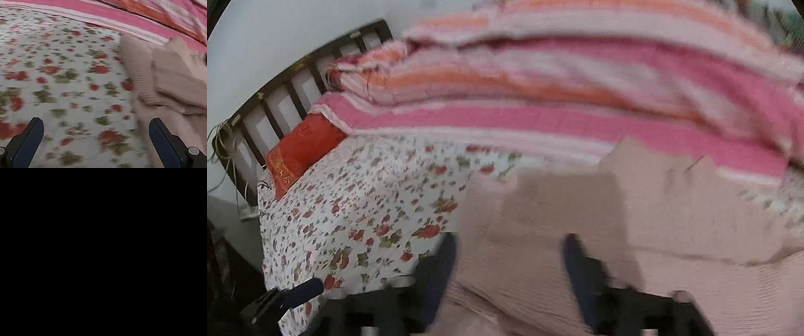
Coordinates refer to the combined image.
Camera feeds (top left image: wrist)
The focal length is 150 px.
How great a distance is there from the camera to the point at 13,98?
0.15 m

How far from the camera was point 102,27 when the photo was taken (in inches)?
13.22

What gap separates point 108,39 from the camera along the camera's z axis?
30.8 cm

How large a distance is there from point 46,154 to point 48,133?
23 mm

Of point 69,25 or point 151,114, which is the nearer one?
point 151,114

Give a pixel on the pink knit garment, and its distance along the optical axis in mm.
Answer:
(186, 85), 224 mm

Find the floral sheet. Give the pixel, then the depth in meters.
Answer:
(4, 79), 0.167 meters

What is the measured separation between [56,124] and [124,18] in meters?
0.33

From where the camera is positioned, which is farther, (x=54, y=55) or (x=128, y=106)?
(x=54, y=55)

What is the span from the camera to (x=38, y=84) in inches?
7.02

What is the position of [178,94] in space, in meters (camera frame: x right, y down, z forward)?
(0.110, 0.016, 0.206)

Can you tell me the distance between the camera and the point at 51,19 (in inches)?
11.94

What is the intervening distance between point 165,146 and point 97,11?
36.6 centimetres

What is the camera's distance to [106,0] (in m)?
0.38

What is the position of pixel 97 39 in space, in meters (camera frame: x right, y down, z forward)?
(-0.011, -0.088, 0.294)

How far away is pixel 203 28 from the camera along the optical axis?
378 millimetres

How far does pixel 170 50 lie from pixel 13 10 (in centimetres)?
38.9

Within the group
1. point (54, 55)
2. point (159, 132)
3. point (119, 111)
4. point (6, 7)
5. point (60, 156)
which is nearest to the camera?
point (159, 132)

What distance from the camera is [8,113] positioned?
14.1 centimetres
